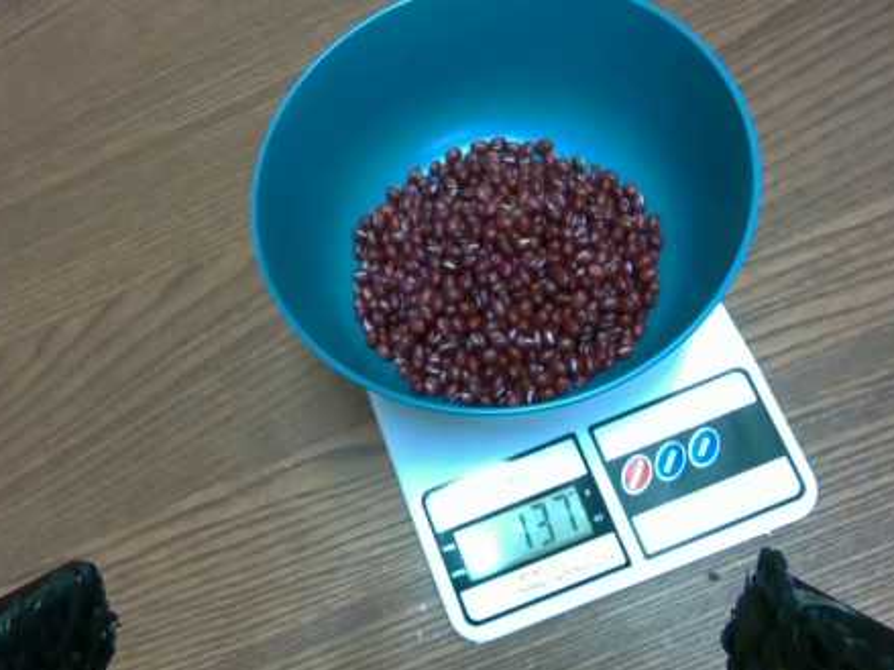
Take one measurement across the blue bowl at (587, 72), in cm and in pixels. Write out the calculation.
Physical size ≈ 16.5 cm
Edges: (253, 207), (758, 207)
Apparent size = 758 − 253 = 505 px
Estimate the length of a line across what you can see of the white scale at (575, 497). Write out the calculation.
Physical size ≈ 15.2 cm
Edges: (414, 524), (770, 394)
Apparent size = √((770 − 414)² + (524 − 394)²) = 379 px
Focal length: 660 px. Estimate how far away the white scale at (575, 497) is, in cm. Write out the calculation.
Depth = focal length × physical size / apparent size = 660 × 15.2 / 379 = 26.5 cm
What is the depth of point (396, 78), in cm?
26.8
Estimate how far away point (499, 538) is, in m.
0.264
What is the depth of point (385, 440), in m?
0.283
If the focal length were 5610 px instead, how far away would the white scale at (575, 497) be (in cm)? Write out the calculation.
Depth = focal length × physical size / apparent size = 5610 × 15.2 / 379 = 225.0 cm
